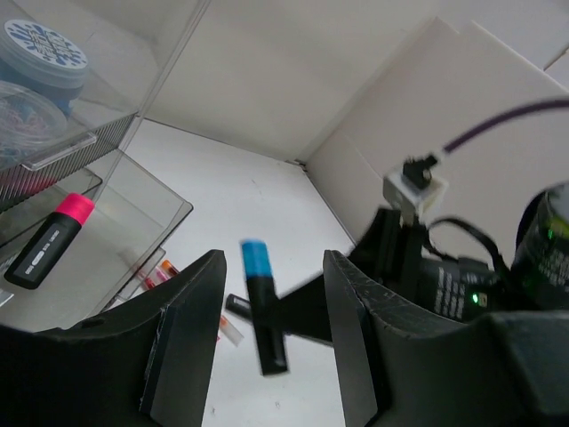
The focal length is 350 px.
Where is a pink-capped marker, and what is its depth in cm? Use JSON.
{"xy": [49, 242], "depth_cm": 27.6}
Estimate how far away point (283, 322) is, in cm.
24.1
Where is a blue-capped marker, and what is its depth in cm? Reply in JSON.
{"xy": [262, 302], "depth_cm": 24.9}
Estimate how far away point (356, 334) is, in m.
0.083
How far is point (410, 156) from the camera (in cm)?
87.1
